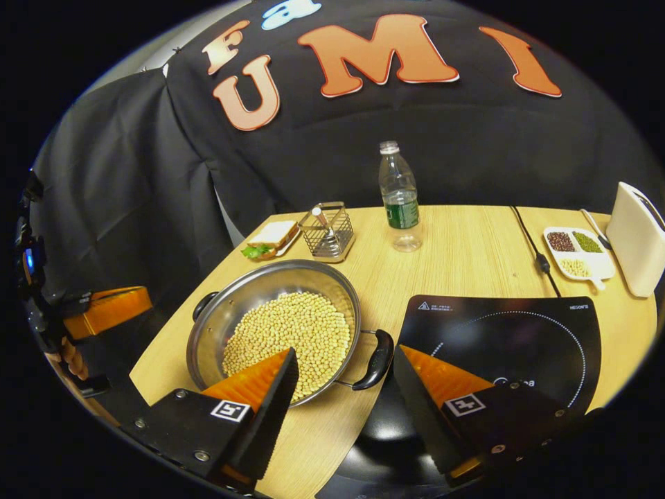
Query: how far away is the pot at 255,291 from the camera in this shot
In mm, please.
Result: Around 326 millimetres
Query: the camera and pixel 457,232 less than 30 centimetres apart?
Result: No
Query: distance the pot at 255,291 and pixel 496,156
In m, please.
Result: Around 0.585 metres
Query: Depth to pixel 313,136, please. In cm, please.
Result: Around 50.1 centimetres
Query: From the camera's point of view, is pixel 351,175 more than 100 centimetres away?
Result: No
